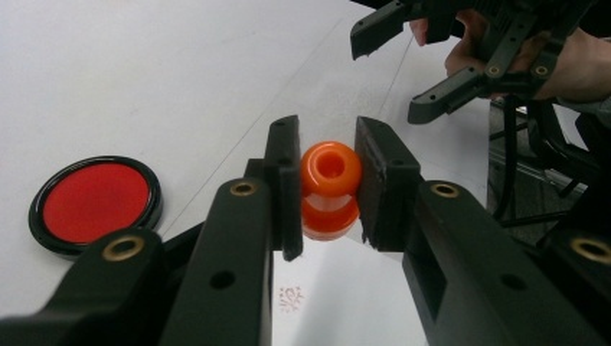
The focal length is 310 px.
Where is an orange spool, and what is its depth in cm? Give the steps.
Location: (329, 162)
Endpoints: (331, 142), (331, 238)
Apparent size = 238 - 142 = 96 px
Physical size: about 3.4 cm
Distance = focal length * physical size / apparent size = 310 * 3.4 / 96 = 11.0 cm
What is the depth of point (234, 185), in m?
0.080
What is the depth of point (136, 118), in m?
0.244
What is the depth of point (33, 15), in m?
0.298
